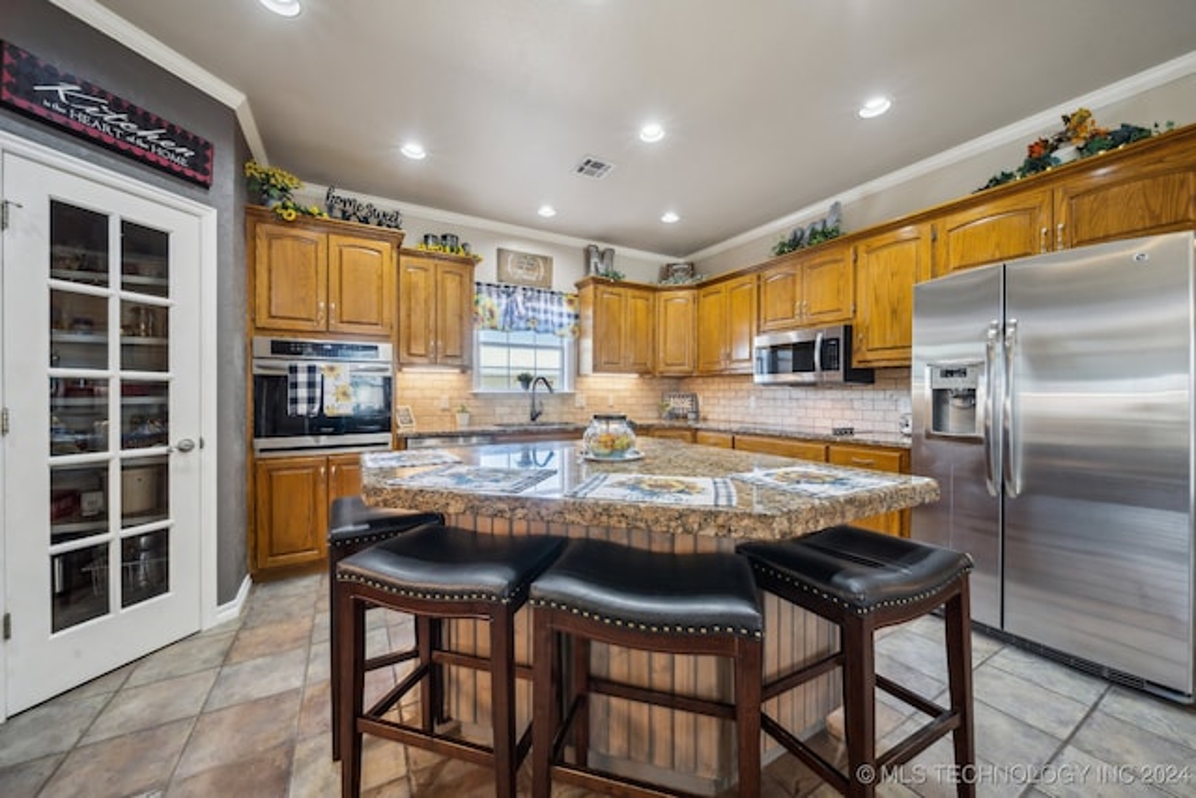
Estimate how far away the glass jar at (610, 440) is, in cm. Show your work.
Endpoints: (582, 437), (636, 437)
True span ≈ 20.7 cm
Apparent span = 636 - 582 = 54 px
Focal length ≈ 460 px
Distance from the camera = focal length × true span / apparent span = 460 × 20.7 / 54 = 176.3 cm
